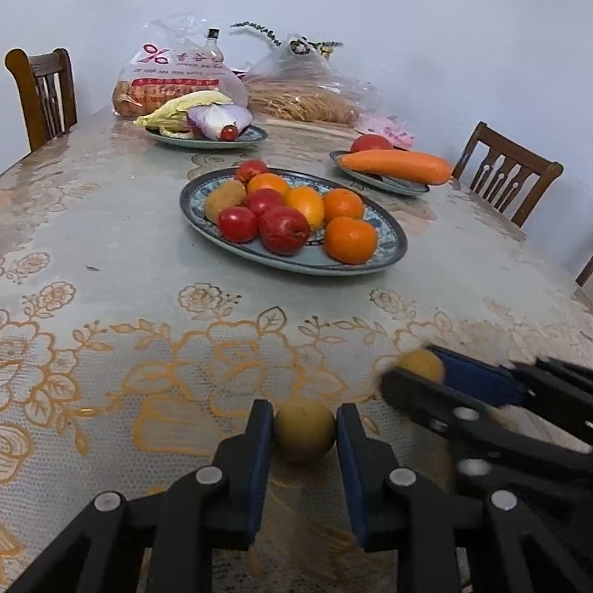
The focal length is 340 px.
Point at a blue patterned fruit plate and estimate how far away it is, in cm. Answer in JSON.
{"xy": [392, 185], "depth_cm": 39.7}
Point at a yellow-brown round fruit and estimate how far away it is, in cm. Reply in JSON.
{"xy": [304, 433], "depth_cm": 10.9}
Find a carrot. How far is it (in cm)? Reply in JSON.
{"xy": [423, 168], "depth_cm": 38.9}
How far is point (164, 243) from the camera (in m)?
0.204
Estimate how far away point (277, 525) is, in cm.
10.1
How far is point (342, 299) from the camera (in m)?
0.202
